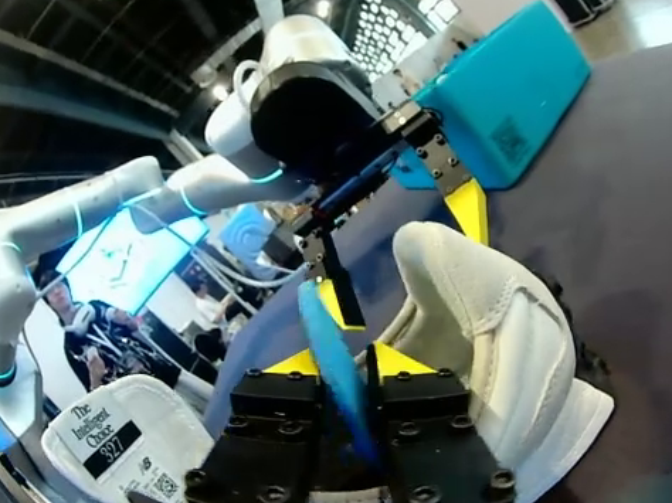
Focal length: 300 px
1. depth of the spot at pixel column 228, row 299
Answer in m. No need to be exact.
3.94 m.
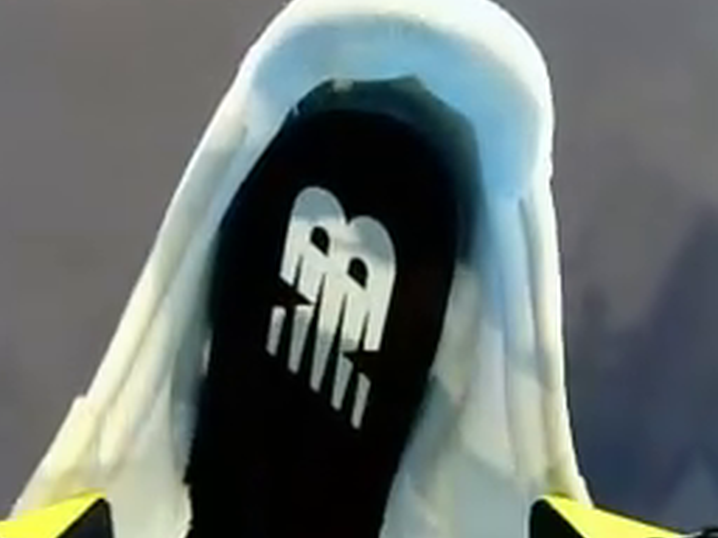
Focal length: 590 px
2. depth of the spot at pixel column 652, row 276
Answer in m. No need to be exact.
0.21 m.
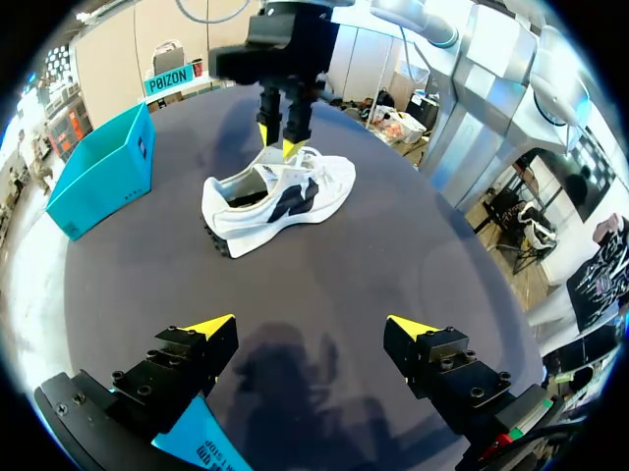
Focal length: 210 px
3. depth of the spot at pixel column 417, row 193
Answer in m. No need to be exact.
0.45 m.
